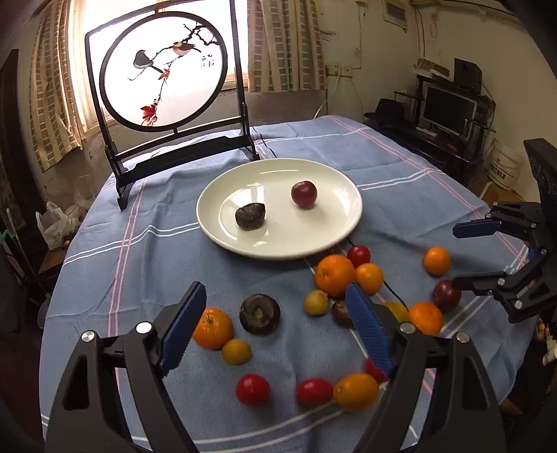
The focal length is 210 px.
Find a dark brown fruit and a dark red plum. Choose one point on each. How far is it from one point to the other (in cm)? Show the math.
Dark brown fruit: at (250, 216), depth: about 29.4 cm
Dark red plum: at (304, 194), depth: about 31.7 cm
Difference across the image: about 8.5 cm
Depth difference = 31.7 - 29.4 = 2.3 cm
Distance = sqrt(difference across the image^2 + depth difference^2) = sqrt(8.5^2 + 2.3^2) = 8.8 cm
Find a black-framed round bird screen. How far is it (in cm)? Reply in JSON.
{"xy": [164, 73], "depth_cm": 32.4}
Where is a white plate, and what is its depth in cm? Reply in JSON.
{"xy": [216, 223], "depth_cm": 31.1}
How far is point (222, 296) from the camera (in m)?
0.23
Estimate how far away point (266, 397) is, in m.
0.14
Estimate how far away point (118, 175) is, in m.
0.40
